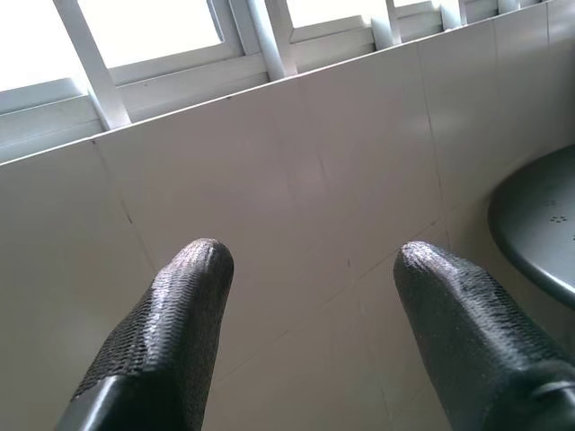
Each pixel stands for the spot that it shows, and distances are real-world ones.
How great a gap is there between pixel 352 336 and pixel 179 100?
1.108ft

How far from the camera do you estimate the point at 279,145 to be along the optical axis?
0.355m

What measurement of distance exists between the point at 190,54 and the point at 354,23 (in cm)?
25.0

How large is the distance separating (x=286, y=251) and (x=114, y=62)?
0.818 ft

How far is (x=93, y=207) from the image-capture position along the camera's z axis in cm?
27.0

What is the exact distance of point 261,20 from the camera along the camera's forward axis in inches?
15.77

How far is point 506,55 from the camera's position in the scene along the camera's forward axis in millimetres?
587

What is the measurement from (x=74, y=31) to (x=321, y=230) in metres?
0.285

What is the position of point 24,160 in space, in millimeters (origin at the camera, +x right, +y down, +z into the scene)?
(-175, -38, 242)

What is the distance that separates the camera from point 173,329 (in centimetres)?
6.4

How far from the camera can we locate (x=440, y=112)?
19.69 inches

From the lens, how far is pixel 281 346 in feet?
1.279

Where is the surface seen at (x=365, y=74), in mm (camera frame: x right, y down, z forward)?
(84, -161, 410)

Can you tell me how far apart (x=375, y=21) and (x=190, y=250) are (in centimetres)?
53.0

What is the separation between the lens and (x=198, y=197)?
1.031 ft

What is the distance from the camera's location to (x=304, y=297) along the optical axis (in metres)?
0.399

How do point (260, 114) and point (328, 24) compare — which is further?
point (328, 24)

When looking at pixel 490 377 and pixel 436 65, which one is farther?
pixel 436 65

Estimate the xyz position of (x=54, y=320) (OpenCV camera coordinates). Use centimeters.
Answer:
(-17.0, 7.4, 26.5)

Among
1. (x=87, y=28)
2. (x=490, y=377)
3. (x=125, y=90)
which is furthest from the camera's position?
(x=125, y=90)

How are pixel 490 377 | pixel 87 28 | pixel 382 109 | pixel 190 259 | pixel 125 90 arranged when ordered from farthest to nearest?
pixel 382 109 → pixel 125 90 → pixel 87 28 → pixel 190 259 → pixel 490 377

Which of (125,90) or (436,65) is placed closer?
(125,90)

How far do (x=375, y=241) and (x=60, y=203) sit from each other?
333 millimetres
